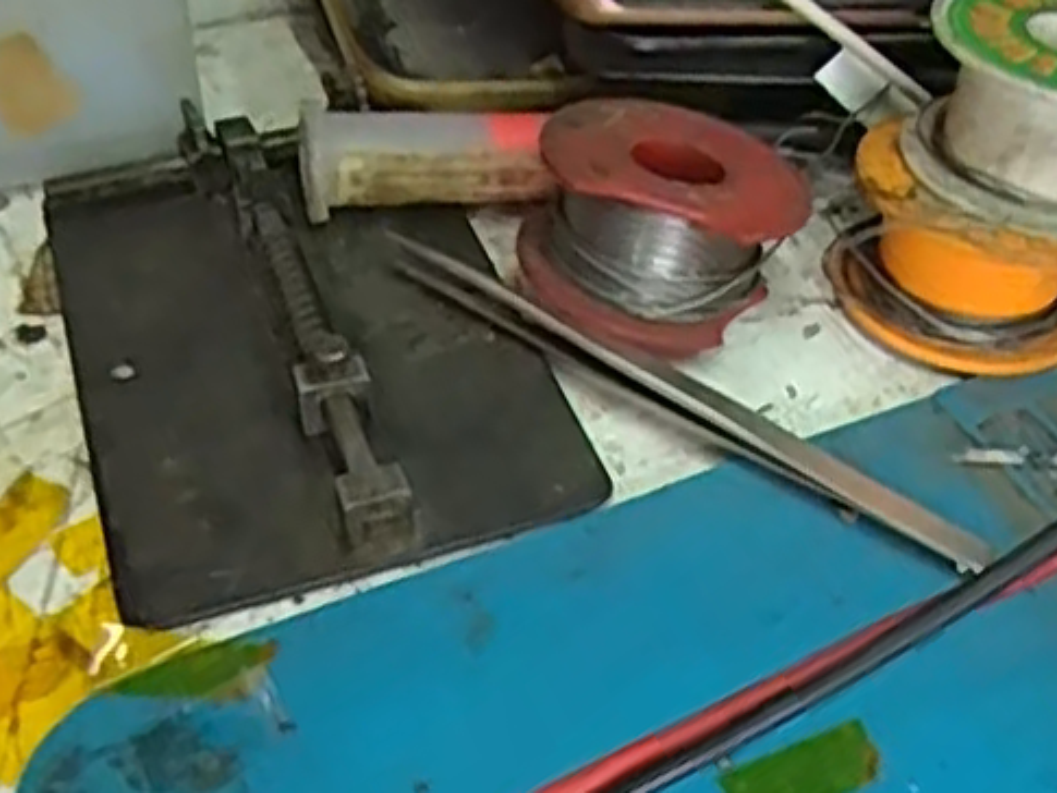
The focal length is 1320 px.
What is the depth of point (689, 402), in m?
0.238
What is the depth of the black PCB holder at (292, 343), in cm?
24.1
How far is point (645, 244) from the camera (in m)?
0.241
